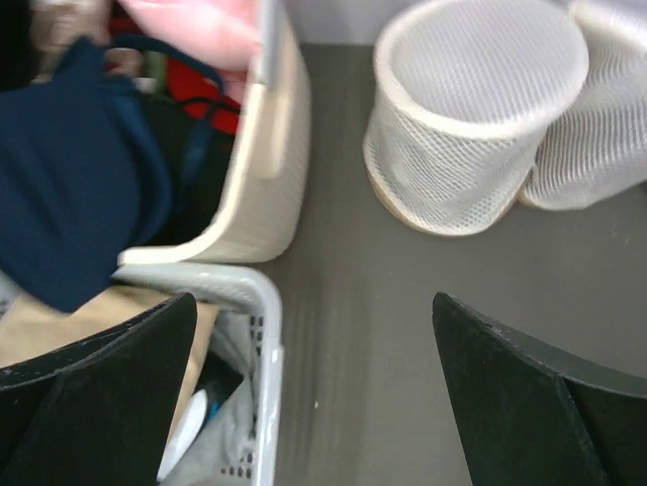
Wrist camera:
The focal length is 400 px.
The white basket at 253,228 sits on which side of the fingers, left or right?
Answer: Pretty sure it's left.
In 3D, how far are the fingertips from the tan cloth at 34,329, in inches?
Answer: Looks like 13.8 inches.
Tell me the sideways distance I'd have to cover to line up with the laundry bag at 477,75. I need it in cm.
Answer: From here, 11.8 centimetres to the right.
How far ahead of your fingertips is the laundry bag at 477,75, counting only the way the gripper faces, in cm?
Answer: Something like 20.3 centimetres.
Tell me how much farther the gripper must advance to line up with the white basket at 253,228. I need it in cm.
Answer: That'd be 12.6 centimetres.
